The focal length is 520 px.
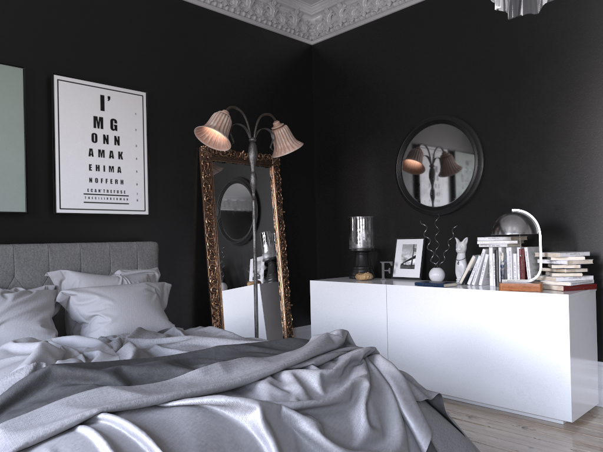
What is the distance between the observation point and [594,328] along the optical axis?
149 inches

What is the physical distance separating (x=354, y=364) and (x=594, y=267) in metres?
2.41

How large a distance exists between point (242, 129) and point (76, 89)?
1663 mm

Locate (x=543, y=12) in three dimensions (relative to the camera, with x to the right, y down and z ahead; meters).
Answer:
(1.93, -1.78, 4.15)

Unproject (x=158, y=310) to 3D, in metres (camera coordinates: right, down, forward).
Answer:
(-1.03, 0.53, 3.76)

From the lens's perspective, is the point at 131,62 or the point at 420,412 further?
the point at 131,62

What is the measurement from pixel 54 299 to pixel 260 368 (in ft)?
6.11

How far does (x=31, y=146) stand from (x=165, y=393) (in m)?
2.71

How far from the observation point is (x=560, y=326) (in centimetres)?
347

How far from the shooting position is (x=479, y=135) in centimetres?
456

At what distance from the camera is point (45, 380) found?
2.00 metres

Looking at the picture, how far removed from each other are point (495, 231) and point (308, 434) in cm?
237

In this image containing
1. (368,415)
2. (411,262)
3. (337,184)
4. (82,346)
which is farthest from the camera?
(337,184)

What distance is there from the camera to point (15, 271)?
3639 millimetres

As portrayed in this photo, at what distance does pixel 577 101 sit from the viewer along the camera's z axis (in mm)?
3986

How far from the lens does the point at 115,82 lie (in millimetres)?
4350

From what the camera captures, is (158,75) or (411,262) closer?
(158,75)

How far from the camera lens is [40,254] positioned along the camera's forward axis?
376 cm

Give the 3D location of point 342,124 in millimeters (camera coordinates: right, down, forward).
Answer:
(446, -1221, 5689)

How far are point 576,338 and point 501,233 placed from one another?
852 millimetres

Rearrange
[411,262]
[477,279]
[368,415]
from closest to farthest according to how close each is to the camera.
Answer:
1. [368,415]
2. [477,279]
3. [411,262]

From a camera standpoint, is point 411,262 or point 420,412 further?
point 411,262

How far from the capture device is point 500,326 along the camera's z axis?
3762 mm
